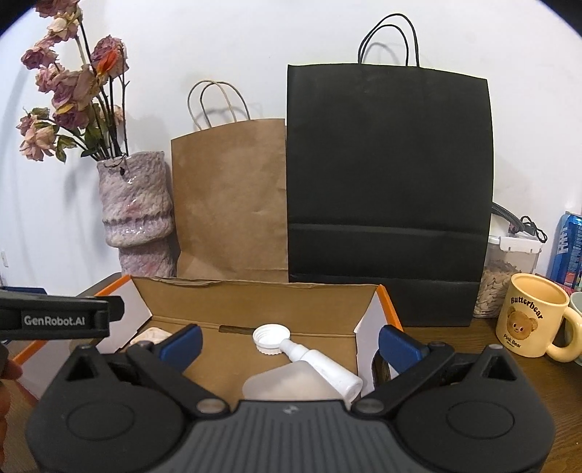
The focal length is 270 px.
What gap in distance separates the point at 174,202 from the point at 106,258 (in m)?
0.325

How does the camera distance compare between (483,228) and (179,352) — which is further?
(483,228)

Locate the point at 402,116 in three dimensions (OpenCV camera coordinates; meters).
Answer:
(0.127, -0.168, 0.260)

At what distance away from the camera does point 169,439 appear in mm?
41

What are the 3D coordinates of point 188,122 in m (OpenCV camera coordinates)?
(-0.190, -0.260, 0.424)

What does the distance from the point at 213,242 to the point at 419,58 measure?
458 millimetres

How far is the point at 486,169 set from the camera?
0.248m

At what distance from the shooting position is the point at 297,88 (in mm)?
276

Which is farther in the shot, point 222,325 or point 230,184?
point 230,184

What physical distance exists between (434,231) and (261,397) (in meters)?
0.263

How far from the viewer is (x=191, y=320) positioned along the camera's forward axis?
0.348 m

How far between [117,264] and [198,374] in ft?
1.576

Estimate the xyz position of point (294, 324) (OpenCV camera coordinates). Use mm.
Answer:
(2, 75, 325)

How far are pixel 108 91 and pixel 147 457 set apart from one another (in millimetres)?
464

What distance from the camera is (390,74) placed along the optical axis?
0.246 m

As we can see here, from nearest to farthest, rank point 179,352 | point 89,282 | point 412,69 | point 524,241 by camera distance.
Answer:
1. point 179,352
2. point 412,69
3. point 524,241
4. point 89,282

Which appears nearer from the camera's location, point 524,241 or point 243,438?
point 243,438

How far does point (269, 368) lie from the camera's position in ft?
0.895

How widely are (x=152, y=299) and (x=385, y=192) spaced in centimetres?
33.8

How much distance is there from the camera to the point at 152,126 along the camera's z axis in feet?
1.435

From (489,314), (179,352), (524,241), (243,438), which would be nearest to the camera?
(243,438)

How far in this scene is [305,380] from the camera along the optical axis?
0.672 ft

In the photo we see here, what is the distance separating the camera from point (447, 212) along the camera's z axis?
28.1 cm
